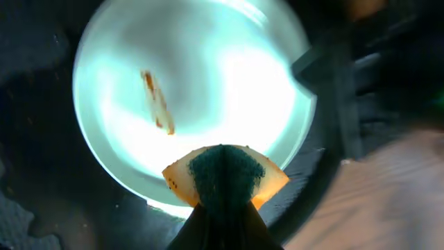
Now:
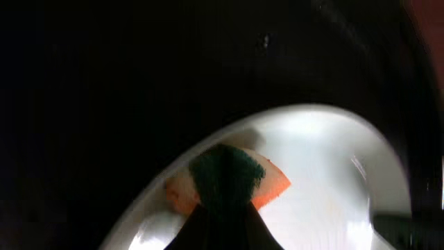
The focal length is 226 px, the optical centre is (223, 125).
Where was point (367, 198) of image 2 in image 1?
[282, 57]
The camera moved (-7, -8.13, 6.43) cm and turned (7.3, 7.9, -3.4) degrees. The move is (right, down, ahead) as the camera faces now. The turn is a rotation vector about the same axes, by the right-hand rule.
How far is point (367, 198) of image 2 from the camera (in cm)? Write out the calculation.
Same point in image 1: (282, 57)
Lens distortion: small
Corrected for the turn = (282, 57) rotated by (-7.3, -7.9, 3.4) degrees = (251, 91)
Shift in x = 251 − 367 = -116 px
Pixels from centre = 251 − 223 = 28 px
Depth = (focal length × move right − pixels from centre × move ahead) / shift = (226 × (-7) − 28 × 6.43) / (-116) = (-1582 − 180.04) / (-116) = -1762.04 / (-116) = 15.2 cm
